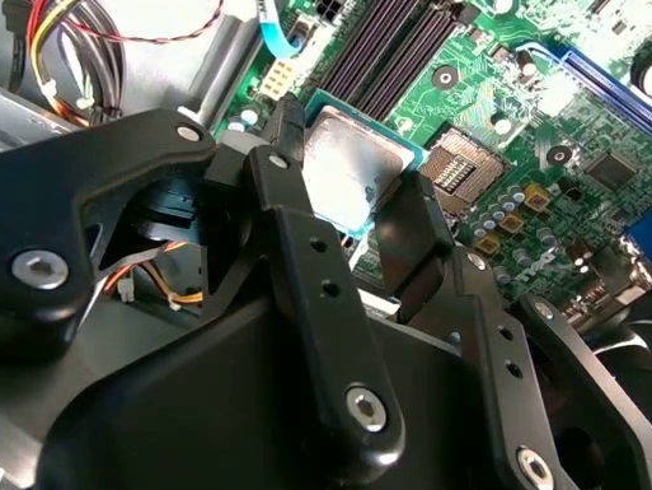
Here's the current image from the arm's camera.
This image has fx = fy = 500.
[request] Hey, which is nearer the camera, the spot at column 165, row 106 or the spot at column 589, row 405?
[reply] the spot at column 589, row 405
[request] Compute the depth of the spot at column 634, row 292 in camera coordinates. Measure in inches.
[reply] 10.5 in
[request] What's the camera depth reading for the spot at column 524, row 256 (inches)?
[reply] 11.7 in
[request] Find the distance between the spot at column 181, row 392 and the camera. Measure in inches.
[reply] 2.5 in
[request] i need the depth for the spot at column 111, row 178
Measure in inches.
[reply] 3.2 in
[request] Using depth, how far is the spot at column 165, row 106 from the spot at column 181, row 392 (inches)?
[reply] 9.2 in
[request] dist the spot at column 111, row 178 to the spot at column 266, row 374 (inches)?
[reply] 1.6 in
